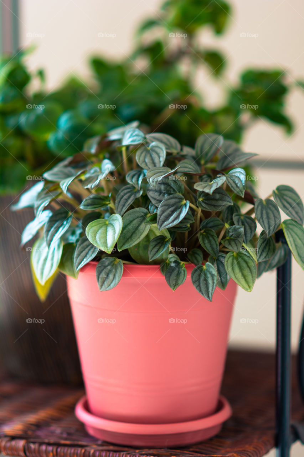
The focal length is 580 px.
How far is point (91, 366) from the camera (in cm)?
53.9
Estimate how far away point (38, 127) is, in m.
0.635
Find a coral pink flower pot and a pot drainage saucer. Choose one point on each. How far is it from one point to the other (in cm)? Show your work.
Coral pink flower pot: at (150, 348), depth ~ 51.1 cm
Pot drainage saucer: at (153, 430), depth ~ 51.2 cm
Difference across the image ~ 7.2 cm
Depth difference = 51.2 - 51.1 = 0.1 cm
Total distance = sqrt(difference across the image**2 + depth difference**2) = sqrt(7.2**2 + 0.1**2) = 7.2 cm
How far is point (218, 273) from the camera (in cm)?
48.7
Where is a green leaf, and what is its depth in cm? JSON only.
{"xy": [45, 259], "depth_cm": 51.4}
